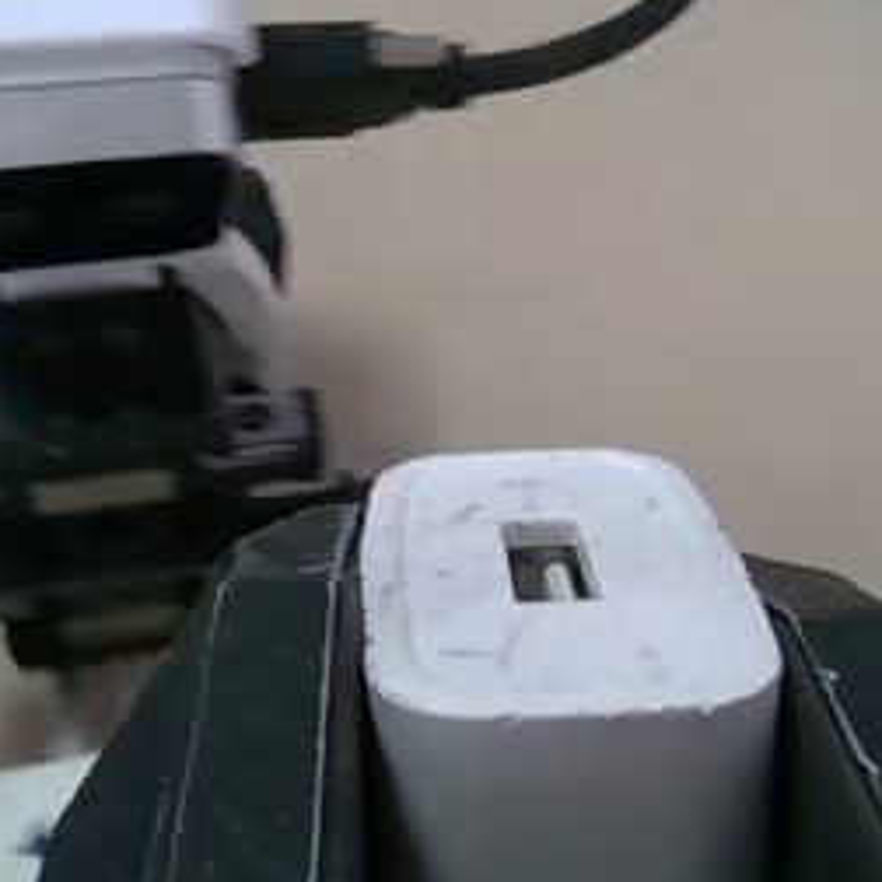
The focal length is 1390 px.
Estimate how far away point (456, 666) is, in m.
0.071
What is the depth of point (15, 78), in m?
0.161
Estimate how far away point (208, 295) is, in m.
0.228
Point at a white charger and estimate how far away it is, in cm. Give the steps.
Position in the image: (572, 652)
Edges: (390, 848), (761, 843)
Apparent size = √((761 − 390)² + (848 − 843)²) = 371 px
Actual size ≈ 1.9 cm
Distance = focal length × actual size / apparent size = 1390 × 1.9 / 371 = 7.1 cm
